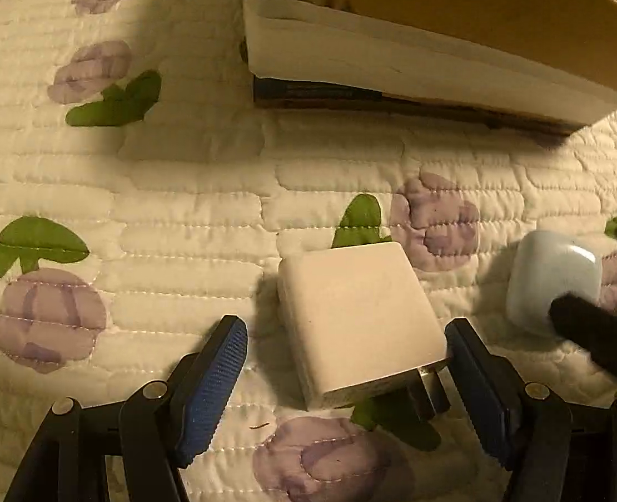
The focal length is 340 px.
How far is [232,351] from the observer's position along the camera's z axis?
0.10 m

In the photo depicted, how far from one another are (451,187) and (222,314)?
11.2 cm

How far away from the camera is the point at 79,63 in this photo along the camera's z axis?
13.3cm

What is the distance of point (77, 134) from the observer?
124mm

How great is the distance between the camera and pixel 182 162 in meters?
0.13

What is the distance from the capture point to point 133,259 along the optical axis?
11.5cm

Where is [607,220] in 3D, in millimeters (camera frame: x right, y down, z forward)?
(172, -15, 142)

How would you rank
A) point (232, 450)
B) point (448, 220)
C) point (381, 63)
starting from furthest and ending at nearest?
point (448, 220)
point (381, 63)
point (232, 450)

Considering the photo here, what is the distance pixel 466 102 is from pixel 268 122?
9.2 cm

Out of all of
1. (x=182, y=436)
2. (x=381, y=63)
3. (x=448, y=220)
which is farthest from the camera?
(x=448, y=220)

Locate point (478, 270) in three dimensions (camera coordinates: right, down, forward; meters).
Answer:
(0.074, 0.009, 0.136)

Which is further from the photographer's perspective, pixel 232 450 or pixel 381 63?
pixel 381 63

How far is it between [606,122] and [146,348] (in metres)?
0.32

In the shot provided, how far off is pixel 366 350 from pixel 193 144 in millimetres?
105

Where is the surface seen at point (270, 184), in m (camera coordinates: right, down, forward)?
(-0.016, -0.027, 0.137)

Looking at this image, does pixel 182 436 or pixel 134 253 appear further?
pixel 134 253

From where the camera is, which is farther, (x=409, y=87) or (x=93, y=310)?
(x=409, y=87)

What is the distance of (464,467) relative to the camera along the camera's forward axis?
0.10 meters

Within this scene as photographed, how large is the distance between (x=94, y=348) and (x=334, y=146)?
0.13m

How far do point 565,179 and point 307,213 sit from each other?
148mm

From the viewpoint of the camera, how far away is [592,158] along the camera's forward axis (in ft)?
0.53

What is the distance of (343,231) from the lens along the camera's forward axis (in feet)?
0.45

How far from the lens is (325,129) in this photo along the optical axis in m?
0.15
